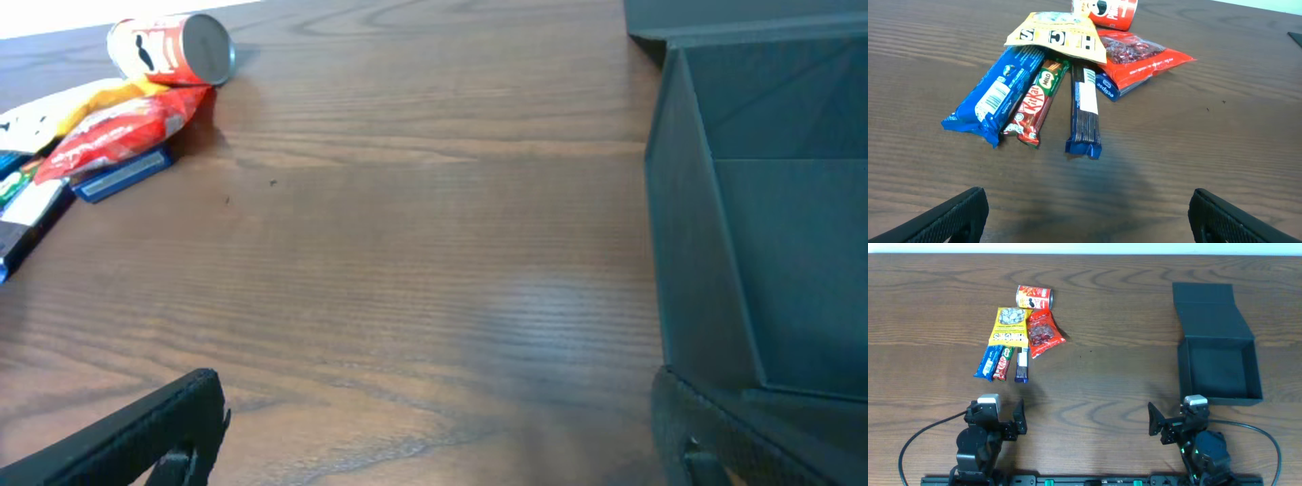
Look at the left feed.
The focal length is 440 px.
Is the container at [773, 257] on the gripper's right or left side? right
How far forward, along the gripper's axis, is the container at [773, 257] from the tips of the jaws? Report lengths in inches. approx. 5.1 in
